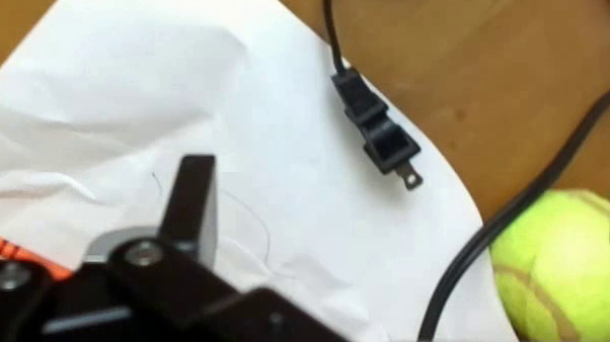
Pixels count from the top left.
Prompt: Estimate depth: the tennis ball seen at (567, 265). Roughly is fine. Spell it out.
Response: two hundred ninety-five millimetres

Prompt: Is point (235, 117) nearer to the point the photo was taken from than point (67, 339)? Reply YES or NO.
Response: NO

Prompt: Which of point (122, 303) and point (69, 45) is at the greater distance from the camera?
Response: point (69, 45)

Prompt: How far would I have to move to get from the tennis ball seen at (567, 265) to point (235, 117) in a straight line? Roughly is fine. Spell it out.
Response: one hundred forty-six millimetres

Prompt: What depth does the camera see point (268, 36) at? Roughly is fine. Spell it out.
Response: two hundred ninety-eight millimetres

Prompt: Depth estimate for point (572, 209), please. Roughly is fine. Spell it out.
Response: three hundred five millimetres

